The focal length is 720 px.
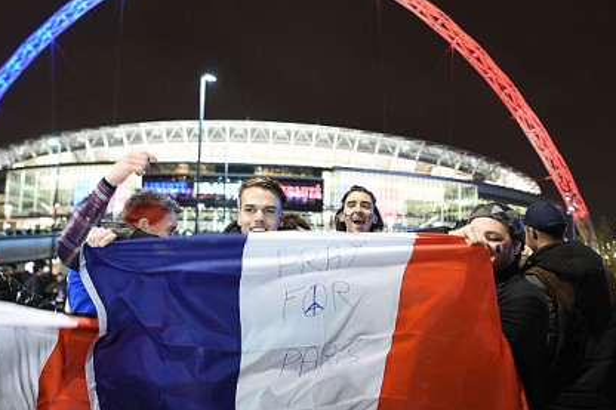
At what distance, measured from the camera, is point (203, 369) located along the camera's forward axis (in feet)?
11.3

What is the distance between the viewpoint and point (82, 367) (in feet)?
11.6

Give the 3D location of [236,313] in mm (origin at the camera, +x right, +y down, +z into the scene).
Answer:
(-357, 530, 3541)

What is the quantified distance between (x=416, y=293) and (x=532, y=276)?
0.71 m

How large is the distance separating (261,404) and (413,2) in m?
66.0

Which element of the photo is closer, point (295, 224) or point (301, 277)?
point (301, 277)

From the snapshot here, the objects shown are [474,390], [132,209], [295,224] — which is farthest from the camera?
[295,224]

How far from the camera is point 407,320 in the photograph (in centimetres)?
358

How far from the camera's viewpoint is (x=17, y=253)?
43.0 meters

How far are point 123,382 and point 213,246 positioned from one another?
797 mm

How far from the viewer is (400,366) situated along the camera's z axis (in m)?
3.54

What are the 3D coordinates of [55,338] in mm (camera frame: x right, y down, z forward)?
(-1255, 666, 3485)

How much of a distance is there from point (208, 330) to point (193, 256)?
0.39 m

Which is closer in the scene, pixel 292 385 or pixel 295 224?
pixel 292 385

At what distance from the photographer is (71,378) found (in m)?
3.48

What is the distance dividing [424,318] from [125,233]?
1611 mm

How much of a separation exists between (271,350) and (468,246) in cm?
108

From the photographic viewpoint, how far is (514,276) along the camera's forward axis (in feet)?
12.9

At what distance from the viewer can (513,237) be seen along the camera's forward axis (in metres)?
3.95

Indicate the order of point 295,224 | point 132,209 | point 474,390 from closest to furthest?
point 474,390
point 132,209
point 295,224

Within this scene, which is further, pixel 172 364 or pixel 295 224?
pixel 295 224

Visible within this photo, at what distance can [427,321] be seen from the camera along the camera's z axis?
3.56 m

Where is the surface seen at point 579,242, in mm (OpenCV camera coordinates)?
(1445, 191, 4091)
